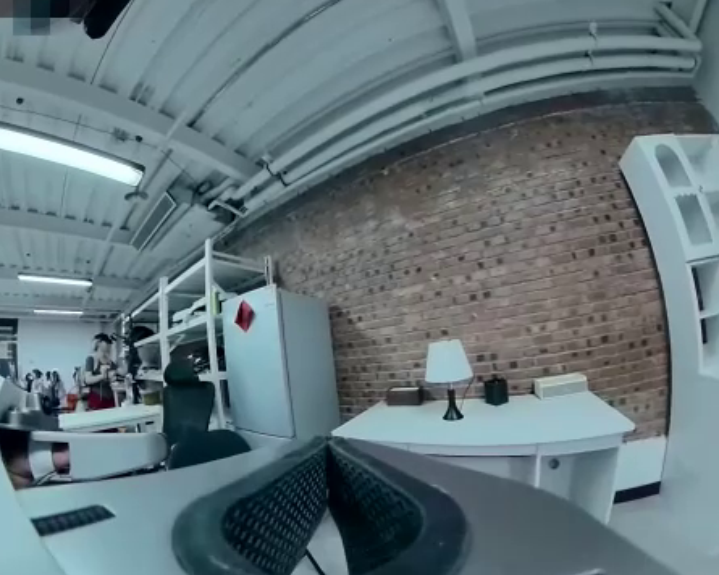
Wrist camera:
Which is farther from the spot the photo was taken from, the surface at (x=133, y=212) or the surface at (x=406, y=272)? The surface at (x=133, y=212), I'd say.
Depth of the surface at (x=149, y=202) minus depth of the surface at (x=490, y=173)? 0.58 metres, approximately.
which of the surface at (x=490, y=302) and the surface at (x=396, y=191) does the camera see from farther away The surface at (x=396, y=191) is the more distant one.
